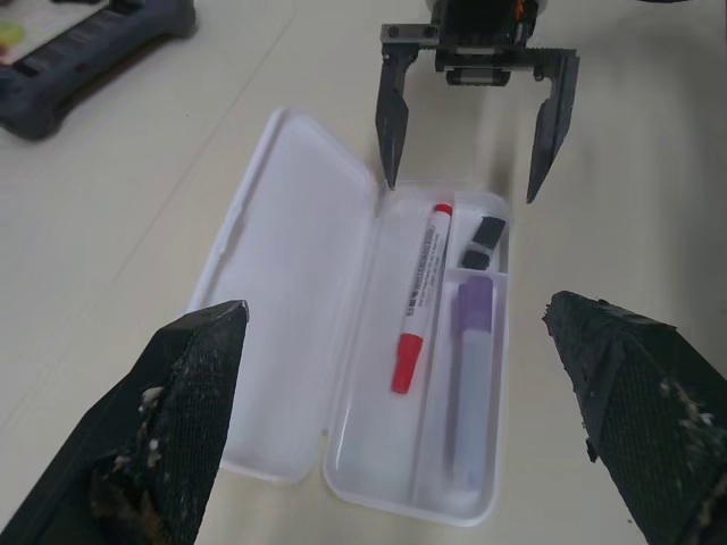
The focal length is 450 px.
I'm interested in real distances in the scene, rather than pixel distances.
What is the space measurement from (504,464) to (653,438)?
7.22 inches

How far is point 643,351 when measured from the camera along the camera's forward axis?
7.1 centimetres

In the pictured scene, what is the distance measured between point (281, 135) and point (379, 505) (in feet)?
0.69

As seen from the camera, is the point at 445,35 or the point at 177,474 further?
the point at 445,35

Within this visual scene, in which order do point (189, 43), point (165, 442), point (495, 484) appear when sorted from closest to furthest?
point (165, 442)
point (495, 484)
point (189, 43)

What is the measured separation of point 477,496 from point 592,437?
0.539 ft

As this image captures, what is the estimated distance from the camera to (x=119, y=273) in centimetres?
33.5

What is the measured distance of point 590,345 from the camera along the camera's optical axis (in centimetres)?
8.5

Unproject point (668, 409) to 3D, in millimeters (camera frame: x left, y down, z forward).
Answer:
(-44, 20, 65)

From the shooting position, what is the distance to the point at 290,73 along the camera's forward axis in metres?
0.44

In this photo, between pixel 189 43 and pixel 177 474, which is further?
pixel 189 43

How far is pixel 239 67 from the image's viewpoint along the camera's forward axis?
457mm

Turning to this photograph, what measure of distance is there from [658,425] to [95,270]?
0.37 meters

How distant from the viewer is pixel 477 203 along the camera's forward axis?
1.047ft

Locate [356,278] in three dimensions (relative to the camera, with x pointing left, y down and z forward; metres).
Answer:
(0.005, 0.003, 0.299)

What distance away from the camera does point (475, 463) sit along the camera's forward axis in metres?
0.23

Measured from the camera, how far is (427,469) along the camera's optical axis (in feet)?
0.77

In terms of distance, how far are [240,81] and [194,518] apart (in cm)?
44.9

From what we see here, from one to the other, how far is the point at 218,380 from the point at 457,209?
26.2 centimetres

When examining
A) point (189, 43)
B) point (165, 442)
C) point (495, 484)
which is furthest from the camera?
point (189, 43)

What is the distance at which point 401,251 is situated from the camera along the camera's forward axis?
1.005 ft

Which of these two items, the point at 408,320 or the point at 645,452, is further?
the point at 408,320

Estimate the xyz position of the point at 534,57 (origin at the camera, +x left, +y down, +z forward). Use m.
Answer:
(-0.089, -0.114, 0.234)
